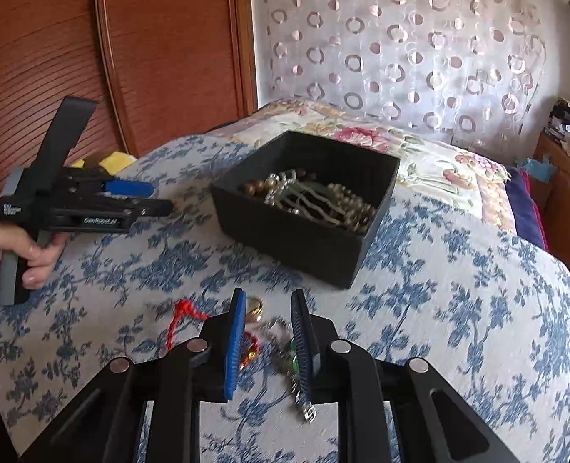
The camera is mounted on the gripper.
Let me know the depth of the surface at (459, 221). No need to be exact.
9 in.
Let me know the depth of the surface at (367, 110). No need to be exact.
73 in.
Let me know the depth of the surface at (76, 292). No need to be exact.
7 in.
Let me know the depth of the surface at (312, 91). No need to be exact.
77 in.
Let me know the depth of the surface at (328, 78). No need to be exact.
71 in.
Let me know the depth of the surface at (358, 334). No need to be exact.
6 in.
